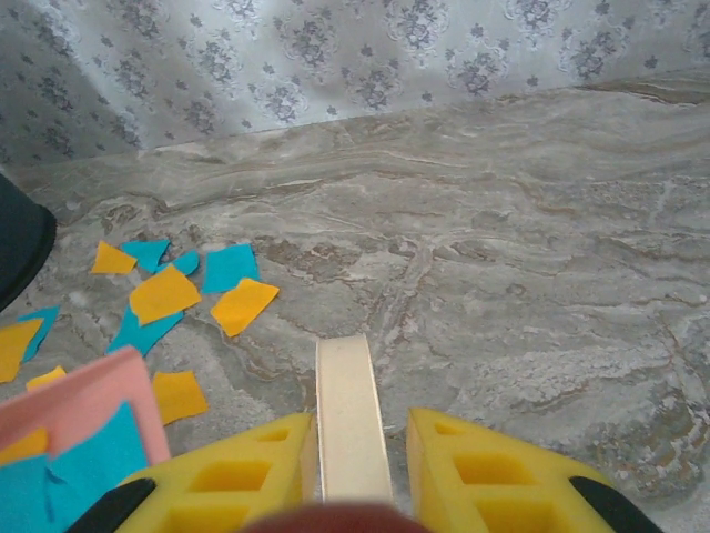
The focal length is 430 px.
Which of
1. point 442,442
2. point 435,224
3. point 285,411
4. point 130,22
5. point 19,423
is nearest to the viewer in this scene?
point 442,442

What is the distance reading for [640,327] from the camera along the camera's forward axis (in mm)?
299

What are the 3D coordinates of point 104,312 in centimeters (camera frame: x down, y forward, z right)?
(4.6, 43.3, -25.3)

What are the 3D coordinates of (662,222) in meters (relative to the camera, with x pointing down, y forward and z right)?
(-0.036, 0.345, 0.246)

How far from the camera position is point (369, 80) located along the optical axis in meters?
0.49

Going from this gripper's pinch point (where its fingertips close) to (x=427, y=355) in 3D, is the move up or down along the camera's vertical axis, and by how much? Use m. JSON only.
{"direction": "down", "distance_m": 0.031}

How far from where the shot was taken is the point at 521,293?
33.7 cm

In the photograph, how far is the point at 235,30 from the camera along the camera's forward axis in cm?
46.6

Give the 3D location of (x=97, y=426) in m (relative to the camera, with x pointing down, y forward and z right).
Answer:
(0.094, 0.252, -0.153)

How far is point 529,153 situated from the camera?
0.43 metres

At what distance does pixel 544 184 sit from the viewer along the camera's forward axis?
39.9 cm

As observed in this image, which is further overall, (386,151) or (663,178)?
(386,151)

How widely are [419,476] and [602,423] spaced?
9.85 inches

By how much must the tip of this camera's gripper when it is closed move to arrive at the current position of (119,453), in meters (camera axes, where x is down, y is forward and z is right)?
(0.069, 0.146, -0.133)

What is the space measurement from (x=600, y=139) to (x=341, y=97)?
0.28m

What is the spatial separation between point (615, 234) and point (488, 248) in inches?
3.93

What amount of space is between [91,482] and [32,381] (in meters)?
0.22

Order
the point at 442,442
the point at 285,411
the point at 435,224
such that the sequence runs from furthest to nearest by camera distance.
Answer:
the point at 435,224
the point at 285,411
the point at 442,442

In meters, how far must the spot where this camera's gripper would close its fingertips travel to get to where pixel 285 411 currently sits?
0.25

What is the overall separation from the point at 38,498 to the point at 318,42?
0.46 m

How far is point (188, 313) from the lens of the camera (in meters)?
0.41

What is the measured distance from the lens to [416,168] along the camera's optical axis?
45.3 centimetres

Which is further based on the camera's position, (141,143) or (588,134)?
(141,143)

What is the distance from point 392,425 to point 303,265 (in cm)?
17.2

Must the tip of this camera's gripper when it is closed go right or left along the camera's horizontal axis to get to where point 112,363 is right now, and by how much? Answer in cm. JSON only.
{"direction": "left", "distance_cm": 15.6}

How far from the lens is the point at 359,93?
1.675 ft

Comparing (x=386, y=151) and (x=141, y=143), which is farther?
(x=141, y=143)
